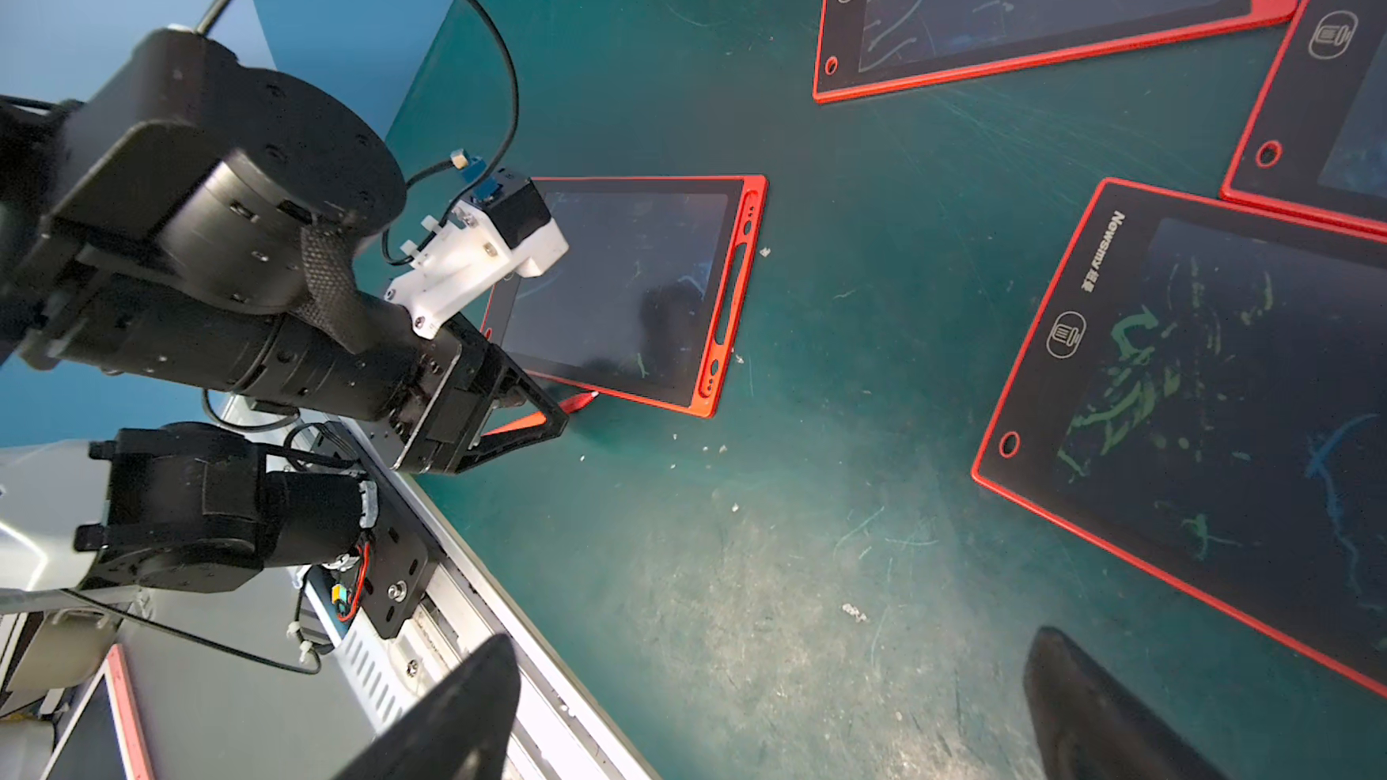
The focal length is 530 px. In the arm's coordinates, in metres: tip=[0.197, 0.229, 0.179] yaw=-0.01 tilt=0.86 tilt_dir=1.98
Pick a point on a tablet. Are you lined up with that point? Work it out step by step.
Tablet: pixel (1252, 418)
Going straight down, the gripper lands at: (933, 600)
Gap right in the image ≈ 0.126 m
Gap up in the image ≈ 0.067 m
Image right, in the arm's axes = (cos(yaw), sin(yaw)) = (cos(-0.01), sin(-0.01)) = (1.000, -0.010)
Image up, in the arm's axes = (-sin(yaw), cos(yaw)) = (0.010, 1.000)
Move = gap right * image right + gap up * image up = 0.126 * (1.000, -0.010) + 0.067 * (0.010, 1.000) = (0.127, 0.066) m
New position = tip + move = (0.197, 0.229) + (0.127, 0.066) = (0.324, 0.295) m
Distance to move = sqrt(0.127^2 + 0.066^2) = 0.143 m
Lined up (within 0.02 m)? 0.143 >= 0.02, so no
